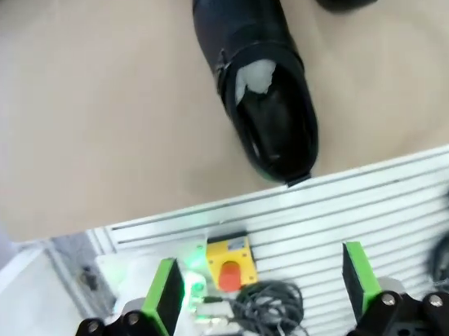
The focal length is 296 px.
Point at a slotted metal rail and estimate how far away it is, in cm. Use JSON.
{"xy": [385, 210], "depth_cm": 51.8}
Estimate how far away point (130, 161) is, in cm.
33.6
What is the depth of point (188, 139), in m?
0.331
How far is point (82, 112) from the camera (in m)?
0.314
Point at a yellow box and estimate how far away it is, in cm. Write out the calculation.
Position in the image: (228, 258)
Edge pixels: (209, 268), (253, 258)
Size in pixels = √((253 − 209)² + (268 − 258)²) = 45 px
True size ≈ 7.6 cm
Distance = focal length × true size / size in pixels = 296 × 7.6 / 45 = 50.0 cm
